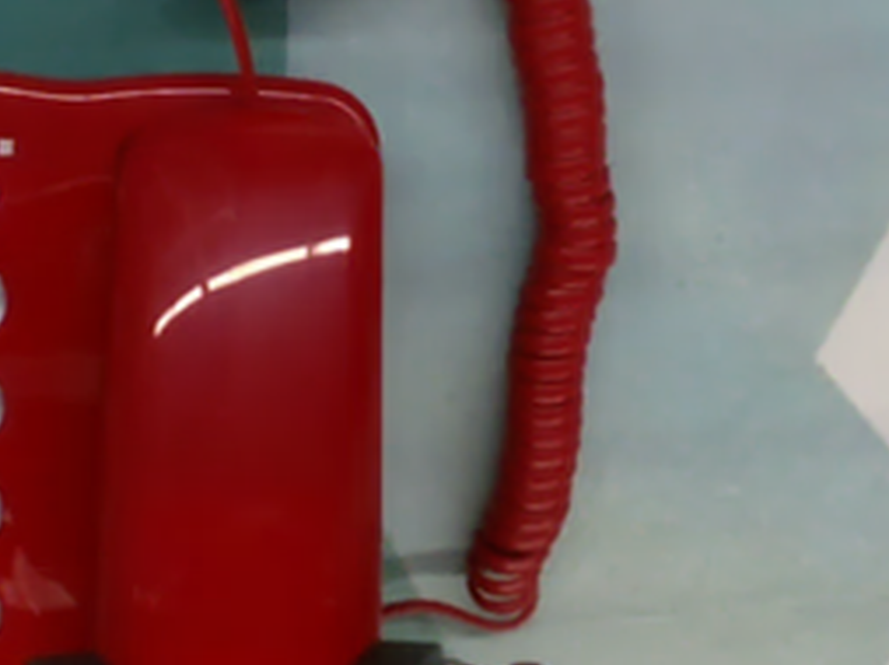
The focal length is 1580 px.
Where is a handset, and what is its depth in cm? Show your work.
Location: (243, 316)
Endpoints: (106, 406), (379, 406)
Span in the image = 379 - 106 = 273 px
True span ≈ 4.7 cm
Distance = focal length · true span / span in the image = 1580 · 4.7 / 273 = 27.2 cm
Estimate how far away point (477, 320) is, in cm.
31.3
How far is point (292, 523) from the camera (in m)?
0.27
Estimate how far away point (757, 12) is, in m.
0.30
